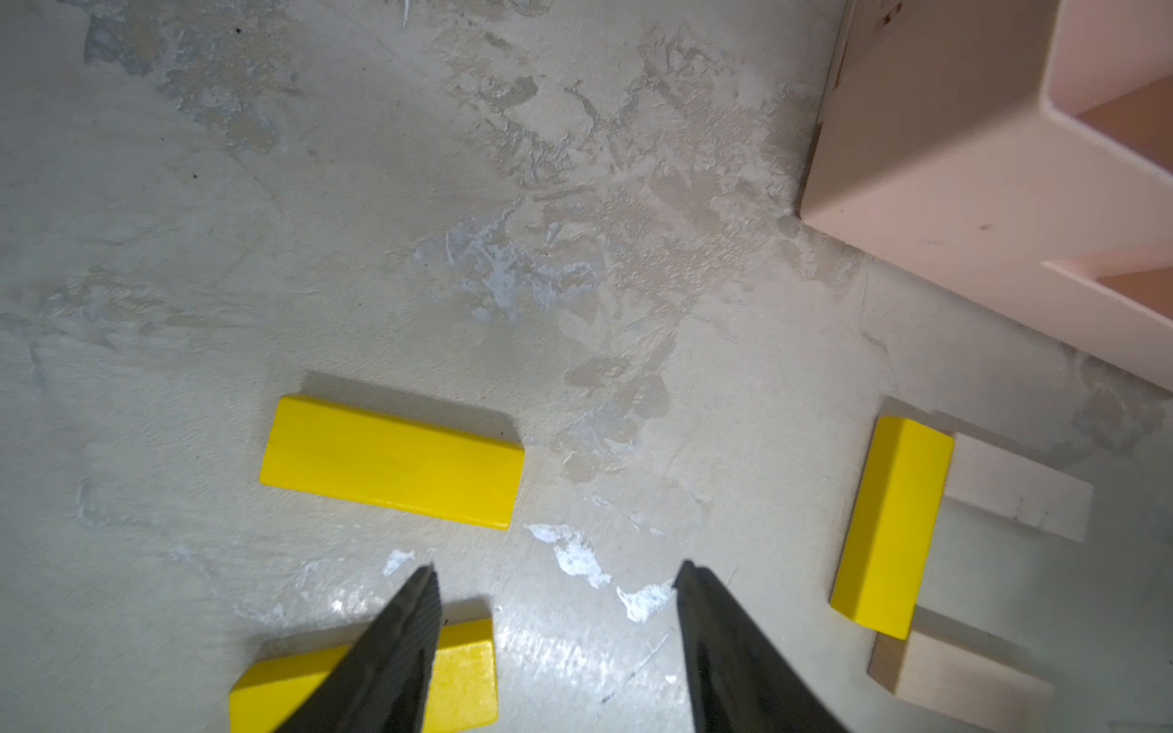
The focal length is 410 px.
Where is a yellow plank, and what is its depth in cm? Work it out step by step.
Position in the image: (339, 451)
Edge pixels: (269, 436), (517, 489)
Size in the image = sqrt((517 - 269)**2 + (489 - 436)**2) = 254 px
Physical size ~ 8.9 cm
Depth = focal length * physical size / size in the image = 410 * 8.9 / 254 = 14.4 cm
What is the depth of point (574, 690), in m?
0.173
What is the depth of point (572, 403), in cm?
18.0
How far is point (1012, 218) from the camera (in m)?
0.149
